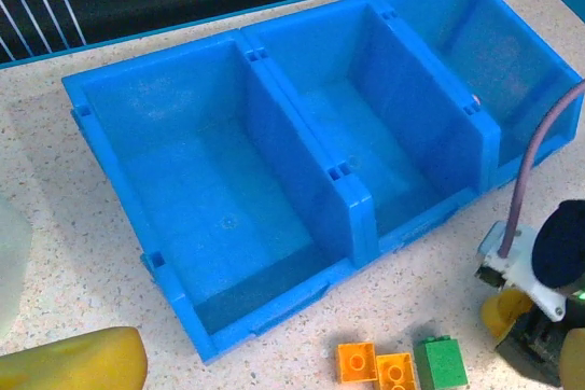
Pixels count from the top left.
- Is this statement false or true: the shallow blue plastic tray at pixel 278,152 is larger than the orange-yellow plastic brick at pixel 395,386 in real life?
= true
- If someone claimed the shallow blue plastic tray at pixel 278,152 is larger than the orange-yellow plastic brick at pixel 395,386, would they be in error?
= no
